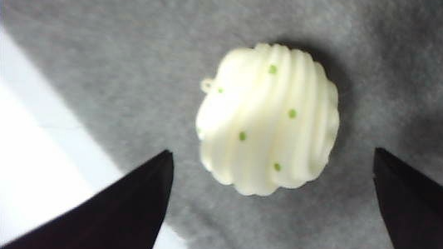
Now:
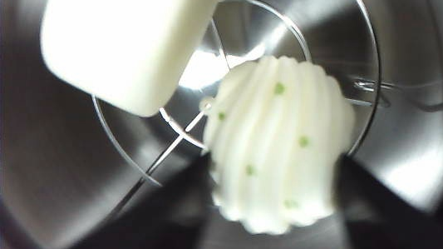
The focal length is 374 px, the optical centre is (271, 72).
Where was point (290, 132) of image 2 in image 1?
moved
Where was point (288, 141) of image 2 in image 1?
moved
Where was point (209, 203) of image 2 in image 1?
on the gripper
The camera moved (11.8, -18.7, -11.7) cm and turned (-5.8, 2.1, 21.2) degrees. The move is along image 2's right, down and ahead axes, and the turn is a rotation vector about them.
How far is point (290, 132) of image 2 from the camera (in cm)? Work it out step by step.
Same point in image 1: it moved, so can't triangulate
Estimated depth ≈ 10.3 cm
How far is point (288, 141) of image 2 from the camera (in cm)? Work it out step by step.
Same point in image 1: it moved, so can't triangulate
Estimated depth ≈ 10.3 cm
